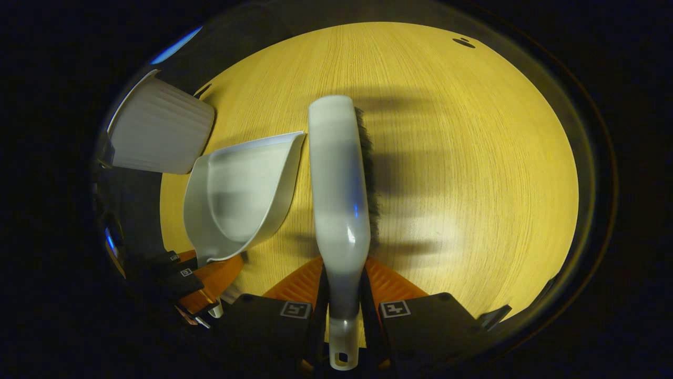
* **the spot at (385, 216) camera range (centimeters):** 14.3
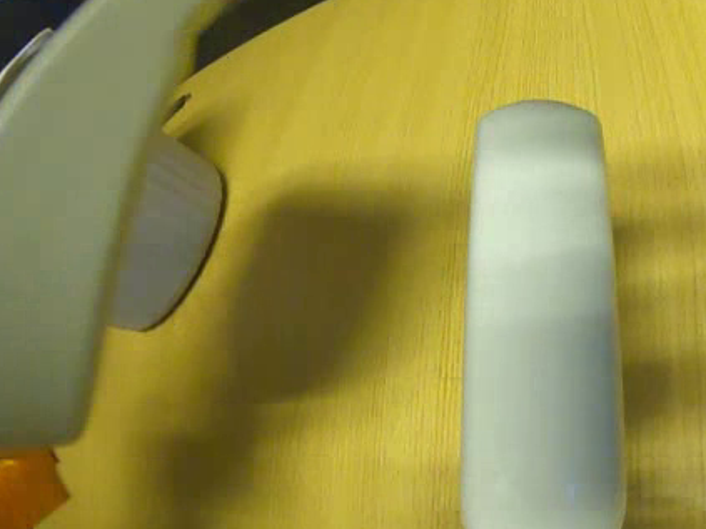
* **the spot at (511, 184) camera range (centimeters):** 11.3
